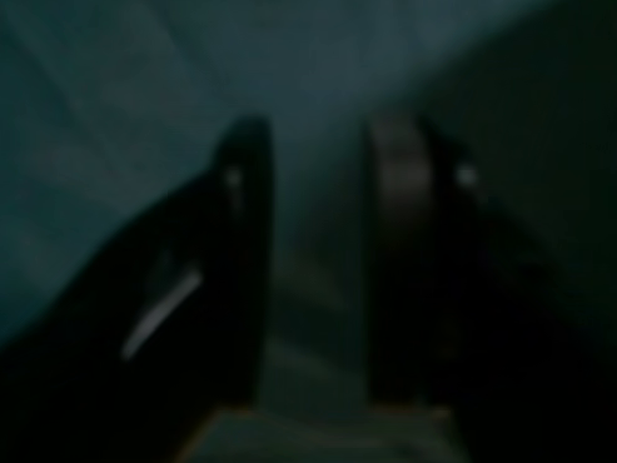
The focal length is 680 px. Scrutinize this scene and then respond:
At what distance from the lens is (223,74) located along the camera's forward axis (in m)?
0.20

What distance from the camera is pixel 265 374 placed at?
0.645 ft

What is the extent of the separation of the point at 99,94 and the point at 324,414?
11.2 cm

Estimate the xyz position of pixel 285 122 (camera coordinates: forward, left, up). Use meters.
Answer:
(0.201, 0.006, 0.032)

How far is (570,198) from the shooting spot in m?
0.22

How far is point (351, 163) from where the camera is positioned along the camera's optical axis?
8.04 inches

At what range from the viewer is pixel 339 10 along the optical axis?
204mm

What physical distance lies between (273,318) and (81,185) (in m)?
0.07

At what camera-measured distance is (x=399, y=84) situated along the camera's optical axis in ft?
0.68

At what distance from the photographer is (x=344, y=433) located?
0.20 m

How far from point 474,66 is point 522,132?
26mm

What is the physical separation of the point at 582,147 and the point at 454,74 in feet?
0.16

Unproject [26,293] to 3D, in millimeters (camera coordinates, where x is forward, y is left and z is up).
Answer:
(187, 76, -17)

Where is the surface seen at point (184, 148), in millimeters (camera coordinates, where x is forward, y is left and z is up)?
(196, 35, 24)

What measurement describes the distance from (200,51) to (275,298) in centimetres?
7.4

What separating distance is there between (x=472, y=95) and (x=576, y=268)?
0.07 m

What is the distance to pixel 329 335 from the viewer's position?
0.659ft

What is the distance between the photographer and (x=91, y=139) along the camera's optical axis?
19.1cm
